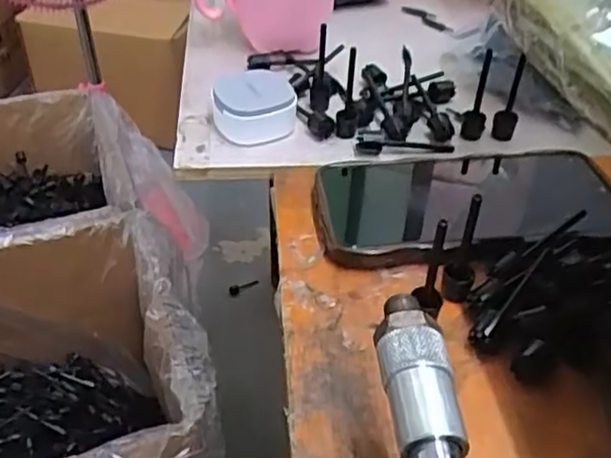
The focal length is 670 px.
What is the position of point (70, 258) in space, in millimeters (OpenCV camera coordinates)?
(-278, 35, 779)

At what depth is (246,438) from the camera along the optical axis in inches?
51.09

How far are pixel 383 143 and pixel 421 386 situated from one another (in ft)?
0.788

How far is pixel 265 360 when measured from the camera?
130.7 cm

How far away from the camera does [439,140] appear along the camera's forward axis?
1.497ft

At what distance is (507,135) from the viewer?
1.514ft

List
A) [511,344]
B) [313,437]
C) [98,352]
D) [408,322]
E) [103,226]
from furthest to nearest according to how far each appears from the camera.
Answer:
[98,352] → [103,226] → [511,344] → [313,437] → [408,322]

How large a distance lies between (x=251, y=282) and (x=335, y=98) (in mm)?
855

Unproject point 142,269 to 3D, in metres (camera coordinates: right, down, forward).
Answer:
(-0.182, 0.045, 0.742)

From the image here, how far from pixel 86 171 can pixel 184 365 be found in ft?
1.734

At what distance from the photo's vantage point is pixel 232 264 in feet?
4.459

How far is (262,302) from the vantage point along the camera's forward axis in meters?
1.298

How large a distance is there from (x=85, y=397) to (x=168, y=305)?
26.2cm

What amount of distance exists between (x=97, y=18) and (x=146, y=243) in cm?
83.6

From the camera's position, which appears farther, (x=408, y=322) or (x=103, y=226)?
(x=103, y=226)

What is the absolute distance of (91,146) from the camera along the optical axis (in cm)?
101.6

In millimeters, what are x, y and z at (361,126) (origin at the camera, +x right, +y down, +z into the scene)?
(37, -68, 452)

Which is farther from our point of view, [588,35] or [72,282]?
[72,282]

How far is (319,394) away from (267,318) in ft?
3.284

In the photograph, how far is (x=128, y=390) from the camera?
2.955 feet

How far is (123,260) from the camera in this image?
2.624 ft

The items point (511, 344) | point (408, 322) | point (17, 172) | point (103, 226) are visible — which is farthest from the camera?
point (17, 172)
